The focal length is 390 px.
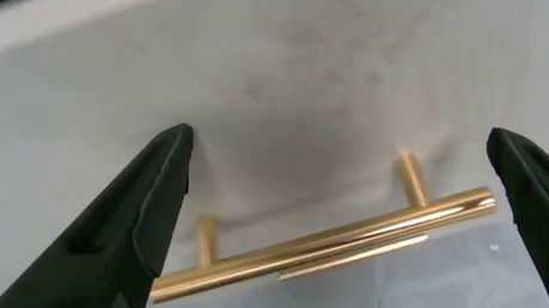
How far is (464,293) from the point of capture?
0.544m

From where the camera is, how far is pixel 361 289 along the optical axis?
59.0 centimetres

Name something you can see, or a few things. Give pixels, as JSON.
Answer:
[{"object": "handle", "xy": [328, 246]}]

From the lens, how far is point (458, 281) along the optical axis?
0.554 metres

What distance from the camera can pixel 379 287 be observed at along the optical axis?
0.584m

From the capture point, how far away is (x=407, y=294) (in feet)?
1.859

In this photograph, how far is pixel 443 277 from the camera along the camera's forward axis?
0.561 metres
